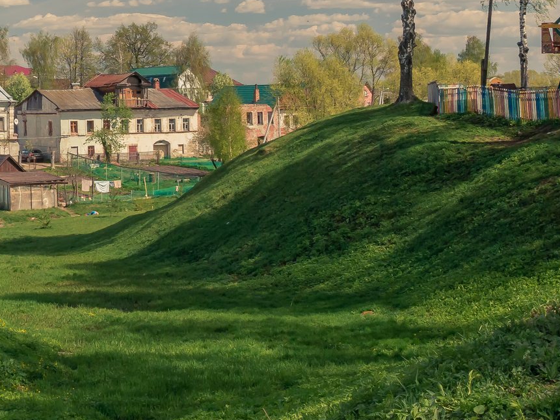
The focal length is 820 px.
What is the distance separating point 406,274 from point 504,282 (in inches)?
126

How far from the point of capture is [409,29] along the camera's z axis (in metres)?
37.8

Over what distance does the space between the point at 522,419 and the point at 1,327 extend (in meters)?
12.4

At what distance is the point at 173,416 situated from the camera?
13.1 m

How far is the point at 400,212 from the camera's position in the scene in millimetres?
25039

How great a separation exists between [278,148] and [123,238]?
27.6 ft

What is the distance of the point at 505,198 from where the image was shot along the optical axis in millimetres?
22608

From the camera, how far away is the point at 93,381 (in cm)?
1506

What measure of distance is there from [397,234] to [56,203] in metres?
34.5

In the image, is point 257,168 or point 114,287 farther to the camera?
point 257,168

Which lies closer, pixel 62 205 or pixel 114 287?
pixel 114 287

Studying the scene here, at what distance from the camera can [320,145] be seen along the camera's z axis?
3422 centimetres

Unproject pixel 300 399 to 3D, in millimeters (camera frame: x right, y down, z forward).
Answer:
(219, 2770, 12773)

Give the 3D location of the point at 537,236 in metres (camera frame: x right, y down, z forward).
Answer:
(5.58, 0.52, 20.08)

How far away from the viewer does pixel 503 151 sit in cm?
2649

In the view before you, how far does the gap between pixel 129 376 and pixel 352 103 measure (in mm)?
66738

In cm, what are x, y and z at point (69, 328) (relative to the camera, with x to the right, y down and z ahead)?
(-514, 290, 1979)

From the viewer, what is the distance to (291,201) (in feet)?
96.8

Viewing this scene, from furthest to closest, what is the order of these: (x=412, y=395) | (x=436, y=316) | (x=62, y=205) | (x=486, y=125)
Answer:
(x=62, y=205), (x=486, y=125), (x=436, y=316), (x=412, y=395)

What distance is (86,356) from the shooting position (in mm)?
16735

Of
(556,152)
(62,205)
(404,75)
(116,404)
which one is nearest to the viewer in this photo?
(116,404)

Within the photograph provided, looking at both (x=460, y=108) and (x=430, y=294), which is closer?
(x=430, y=294)

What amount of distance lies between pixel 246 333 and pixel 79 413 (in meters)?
5.58
